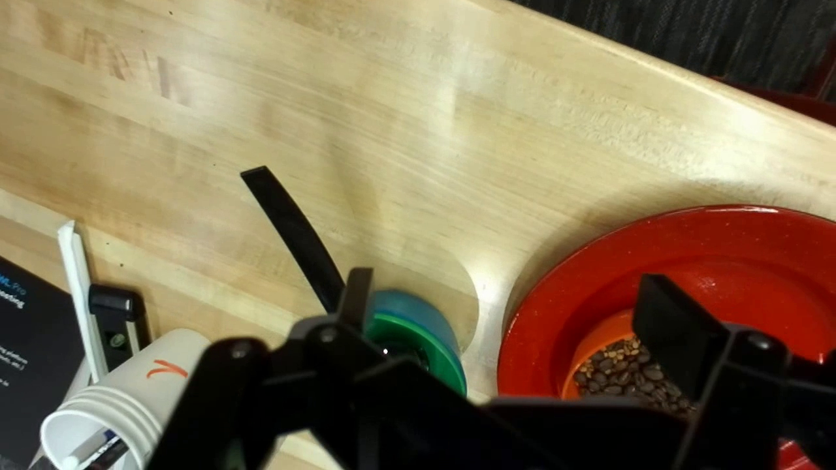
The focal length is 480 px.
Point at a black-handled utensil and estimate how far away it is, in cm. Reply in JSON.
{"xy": [293, 235], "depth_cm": 26.3}
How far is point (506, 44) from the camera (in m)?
0.28
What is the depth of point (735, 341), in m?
0.12
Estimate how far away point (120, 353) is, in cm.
42.8
